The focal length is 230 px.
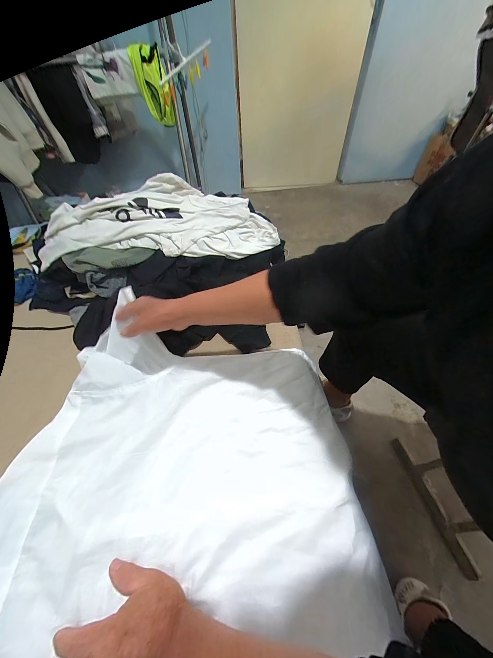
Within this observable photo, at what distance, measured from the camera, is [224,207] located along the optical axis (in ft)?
2.255

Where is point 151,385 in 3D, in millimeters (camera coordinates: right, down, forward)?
(-192, 113, 458)

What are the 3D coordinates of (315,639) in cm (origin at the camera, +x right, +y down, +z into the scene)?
(8.1, 36.4, 26.7)

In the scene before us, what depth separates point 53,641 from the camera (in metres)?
0.272

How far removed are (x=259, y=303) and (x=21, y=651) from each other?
52.1cm

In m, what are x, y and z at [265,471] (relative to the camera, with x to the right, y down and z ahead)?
(0.031, 0.237, 0.377)

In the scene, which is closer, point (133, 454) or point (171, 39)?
point (133, 454)

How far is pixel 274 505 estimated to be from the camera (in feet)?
1.135

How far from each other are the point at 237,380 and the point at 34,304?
62.6 cm

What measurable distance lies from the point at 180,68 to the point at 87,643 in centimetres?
157.5

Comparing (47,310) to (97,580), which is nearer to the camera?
(97,580)

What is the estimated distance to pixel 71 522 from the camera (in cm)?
33.0

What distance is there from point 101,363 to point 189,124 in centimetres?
156.6

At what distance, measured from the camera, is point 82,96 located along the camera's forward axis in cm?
107.5

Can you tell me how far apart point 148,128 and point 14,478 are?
5.186 feet

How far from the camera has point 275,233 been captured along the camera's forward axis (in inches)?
26.76

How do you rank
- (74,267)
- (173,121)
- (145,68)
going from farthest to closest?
(173,121) → (145,68) → (74,267)

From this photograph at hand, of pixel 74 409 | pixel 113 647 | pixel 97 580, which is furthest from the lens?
pixel 74 409

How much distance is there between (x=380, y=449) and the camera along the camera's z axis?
699 millimetres

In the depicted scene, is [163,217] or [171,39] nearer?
[163,217]

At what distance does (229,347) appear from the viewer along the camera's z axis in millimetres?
549

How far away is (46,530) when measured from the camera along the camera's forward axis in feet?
1.074

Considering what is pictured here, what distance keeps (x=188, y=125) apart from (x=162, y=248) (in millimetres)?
1286
